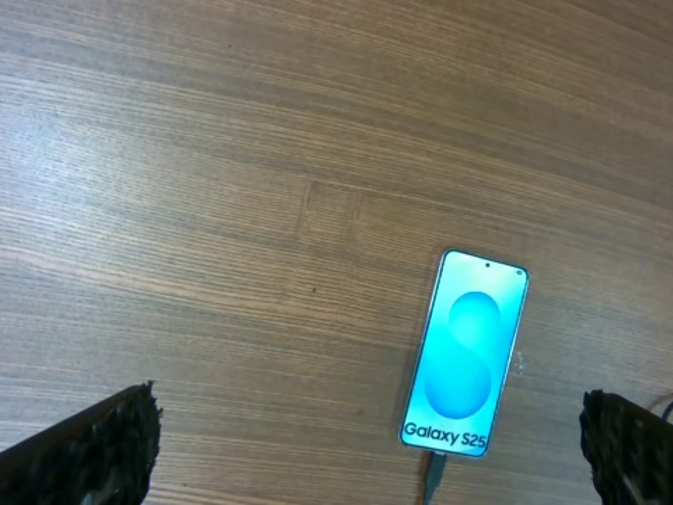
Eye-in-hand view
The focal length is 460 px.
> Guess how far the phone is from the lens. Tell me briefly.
From where the picture was taken, the phone is about 336 mm away.
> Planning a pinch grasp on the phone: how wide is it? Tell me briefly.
The real width of the phone is roughly 68 mm.
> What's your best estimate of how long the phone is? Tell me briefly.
Measured end to end, the phone is approximately 144 mm.
